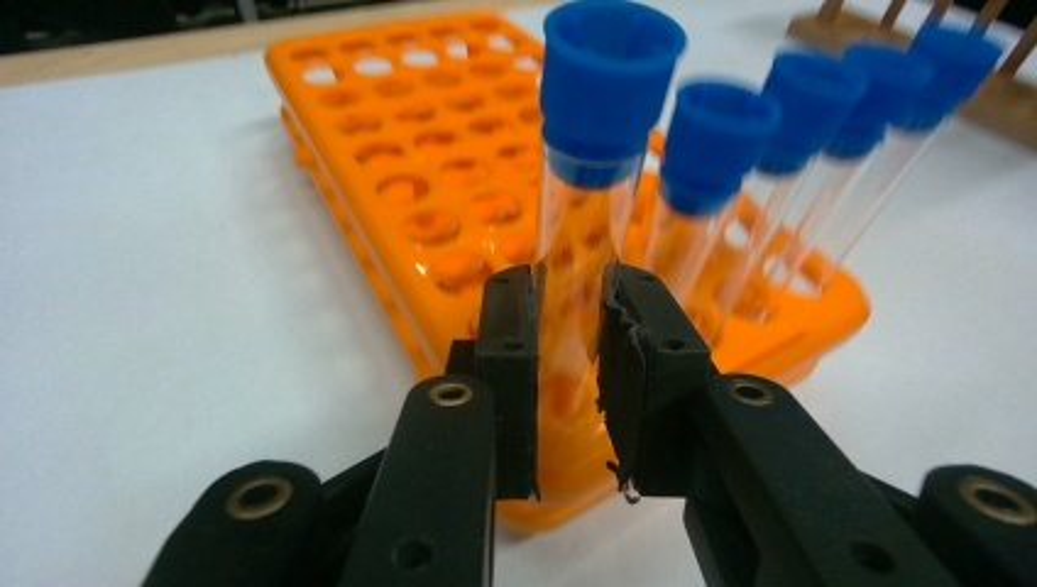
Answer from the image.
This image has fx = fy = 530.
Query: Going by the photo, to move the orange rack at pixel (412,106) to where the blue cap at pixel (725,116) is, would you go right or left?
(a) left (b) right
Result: b
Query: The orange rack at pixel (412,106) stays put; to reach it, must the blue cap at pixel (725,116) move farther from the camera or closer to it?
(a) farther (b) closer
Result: a
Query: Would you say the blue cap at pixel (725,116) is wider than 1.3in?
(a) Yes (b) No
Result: b
